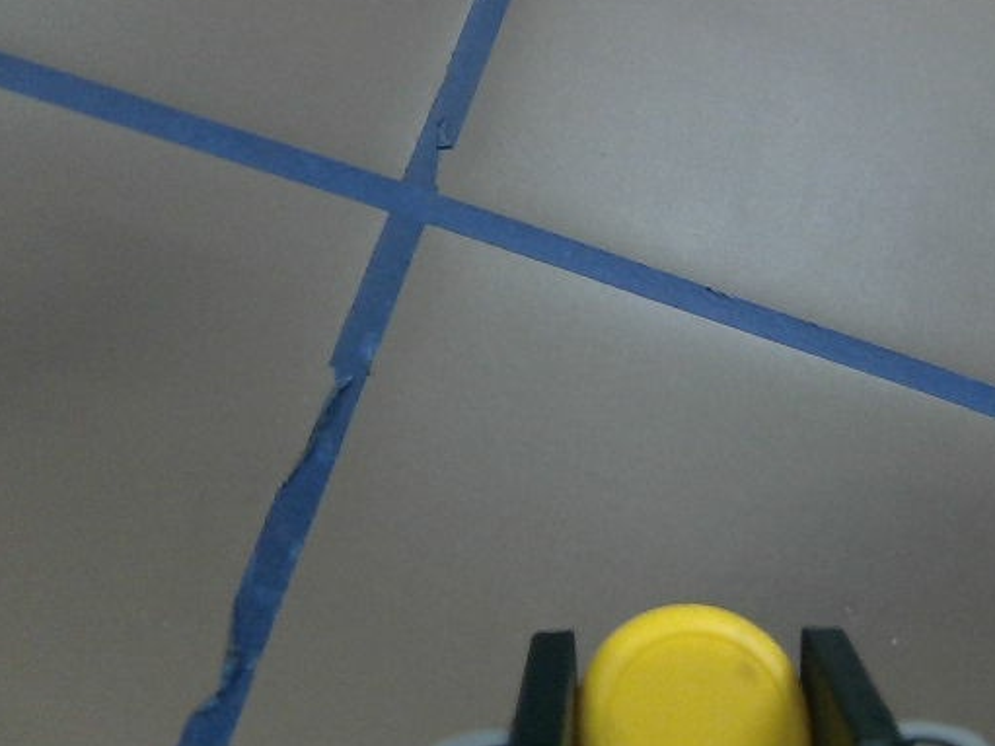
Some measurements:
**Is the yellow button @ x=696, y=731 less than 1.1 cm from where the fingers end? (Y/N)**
N.

